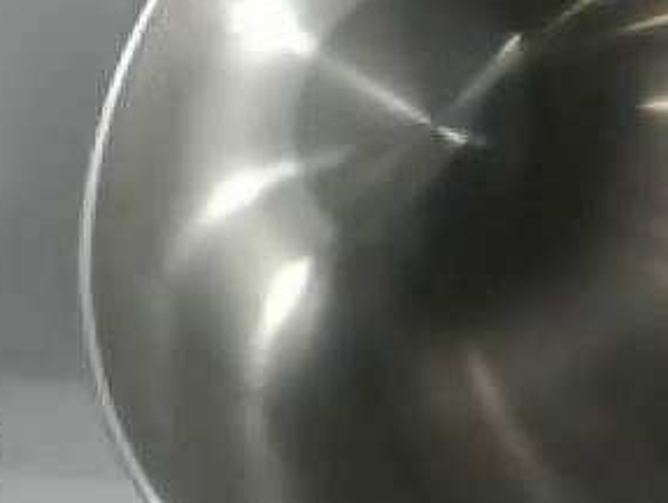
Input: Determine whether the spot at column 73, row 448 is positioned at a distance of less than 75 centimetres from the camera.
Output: yes
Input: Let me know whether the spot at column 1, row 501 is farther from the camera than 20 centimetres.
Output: yes
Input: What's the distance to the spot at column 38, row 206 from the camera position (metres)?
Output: 0.327 metres.
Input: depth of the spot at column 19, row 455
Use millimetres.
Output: Maybe 337 millimetres.
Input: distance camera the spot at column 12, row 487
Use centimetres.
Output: Depth: 33.8 centimetres.
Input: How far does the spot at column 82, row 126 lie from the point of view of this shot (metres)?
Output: The spot at column 82, row 126 sits about 0.328 metres away.
